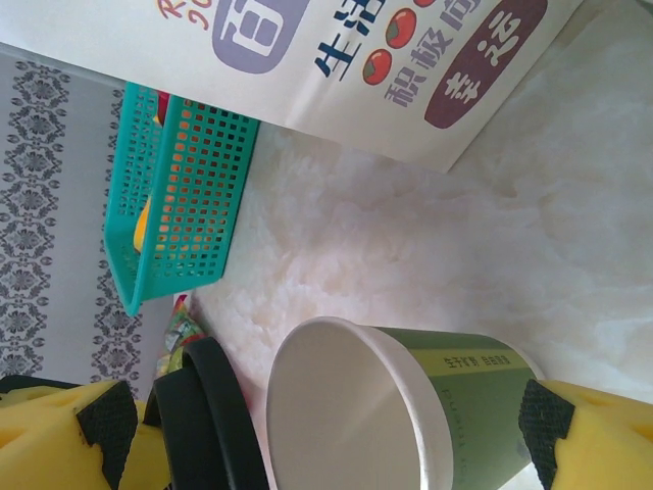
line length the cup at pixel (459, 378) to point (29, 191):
69 cm
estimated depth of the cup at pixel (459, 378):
14 cm
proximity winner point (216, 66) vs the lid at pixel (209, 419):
the lid at pixel (209, 419)
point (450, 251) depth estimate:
24 cm
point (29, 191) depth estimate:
60 cm
